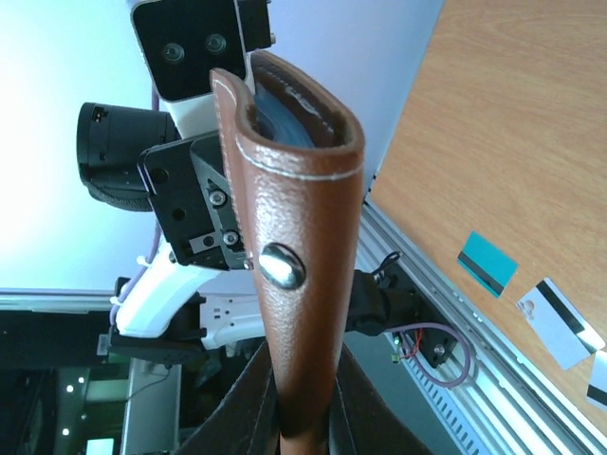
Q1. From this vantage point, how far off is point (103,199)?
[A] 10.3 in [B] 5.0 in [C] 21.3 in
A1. A

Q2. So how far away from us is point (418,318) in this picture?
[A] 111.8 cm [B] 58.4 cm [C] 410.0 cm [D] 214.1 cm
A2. B

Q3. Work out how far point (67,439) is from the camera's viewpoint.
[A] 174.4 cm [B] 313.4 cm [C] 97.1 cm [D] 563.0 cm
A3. B

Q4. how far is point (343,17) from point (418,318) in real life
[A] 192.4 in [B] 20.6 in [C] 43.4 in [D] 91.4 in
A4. B

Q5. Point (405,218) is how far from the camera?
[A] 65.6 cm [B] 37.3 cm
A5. A

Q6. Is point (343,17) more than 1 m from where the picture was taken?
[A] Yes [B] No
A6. B

